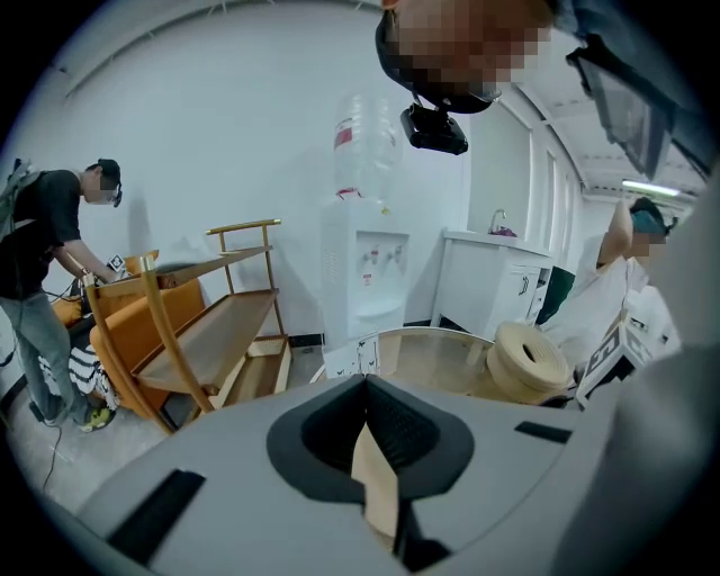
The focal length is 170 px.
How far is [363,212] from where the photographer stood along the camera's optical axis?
0.522m

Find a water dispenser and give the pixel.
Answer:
(367, 270)

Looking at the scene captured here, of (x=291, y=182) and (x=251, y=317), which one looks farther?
(x=291, y=182)

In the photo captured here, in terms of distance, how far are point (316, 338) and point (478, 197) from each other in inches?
66.89

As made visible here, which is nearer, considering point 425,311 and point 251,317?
point 251,317

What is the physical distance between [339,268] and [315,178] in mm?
595

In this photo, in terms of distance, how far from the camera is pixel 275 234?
33.98 inches

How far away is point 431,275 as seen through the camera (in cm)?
120.4

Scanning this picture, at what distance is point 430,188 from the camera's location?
0.987 metres

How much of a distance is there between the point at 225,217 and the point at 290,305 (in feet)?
2.115

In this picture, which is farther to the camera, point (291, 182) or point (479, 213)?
point (479, 213)

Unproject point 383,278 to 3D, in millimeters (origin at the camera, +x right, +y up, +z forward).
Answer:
(87, 42, 677)

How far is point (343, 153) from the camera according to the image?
0.534 metres

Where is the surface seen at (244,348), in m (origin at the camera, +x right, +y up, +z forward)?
(-0.344, -0.175, 0.429)

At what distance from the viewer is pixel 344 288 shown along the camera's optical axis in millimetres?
598

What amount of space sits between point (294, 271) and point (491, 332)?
1.261 metres

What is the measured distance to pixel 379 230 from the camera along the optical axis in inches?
22.36

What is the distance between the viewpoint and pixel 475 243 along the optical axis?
89.5 centimetres
